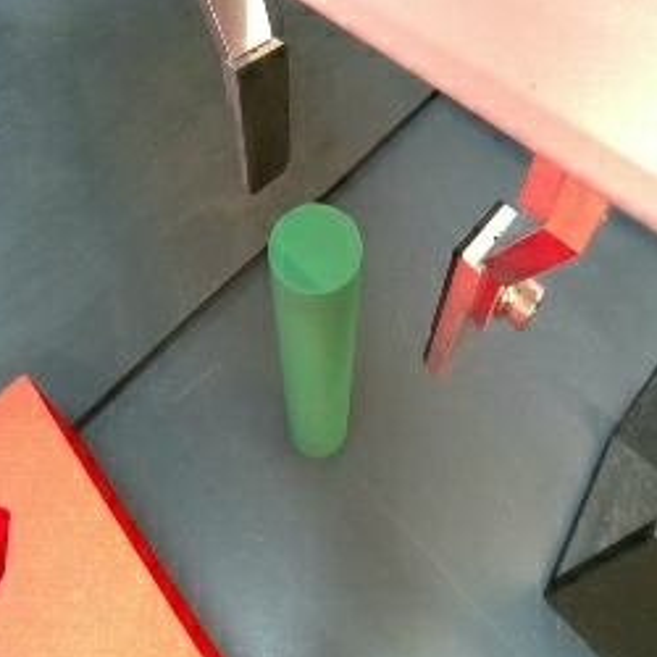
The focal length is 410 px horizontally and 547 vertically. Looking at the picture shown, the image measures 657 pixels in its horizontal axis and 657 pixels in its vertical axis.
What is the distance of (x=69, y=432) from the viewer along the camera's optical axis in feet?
0.611

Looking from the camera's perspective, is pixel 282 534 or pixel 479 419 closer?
pixel 282 534

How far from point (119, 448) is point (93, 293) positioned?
0.208ft

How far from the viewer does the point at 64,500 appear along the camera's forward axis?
151 millimetres

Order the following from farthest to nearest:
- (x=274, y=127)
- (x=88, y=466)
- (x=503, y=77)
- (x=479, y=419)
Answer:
1. (x=479, y=419)
2. (x=88, y=466)
3. (x=274, y=127)
4. (x=503, y=77)

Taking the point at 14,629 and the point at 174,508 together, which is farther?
the point at 174,508

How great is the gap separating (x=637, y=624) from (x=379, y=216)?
21.5cm

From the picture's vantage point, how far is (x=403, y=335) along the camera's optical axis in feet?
0.818

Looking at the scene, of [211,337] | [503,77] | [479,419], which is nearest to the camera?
[503,77]

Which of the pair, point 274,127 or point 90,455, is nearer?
point 274,127

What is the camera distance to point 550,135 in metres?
0.067

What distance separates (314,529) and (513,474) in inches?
4.11

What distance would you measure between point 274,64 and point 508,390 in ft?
0.603

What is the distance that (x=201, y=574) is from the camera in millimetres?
187

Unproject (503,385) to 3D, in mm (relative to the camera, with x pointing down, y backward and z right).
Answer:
(24, -235, 99)

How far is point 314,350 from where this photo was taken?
153 millimetres

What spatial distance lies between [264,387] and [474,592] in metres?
0.130

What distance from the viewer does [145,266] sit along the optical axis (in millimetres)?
228

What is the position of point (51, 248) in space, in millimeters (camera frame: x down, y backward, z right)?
(-30, -203, -140)

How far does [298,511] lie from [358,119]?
217 mm

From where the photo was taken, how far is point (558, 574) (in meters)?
0.185

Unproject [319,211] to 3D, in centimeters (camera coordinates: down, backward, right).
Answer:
(-3.2, -15.0, -0.3)

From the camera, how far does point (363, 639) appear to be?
6.98 inches
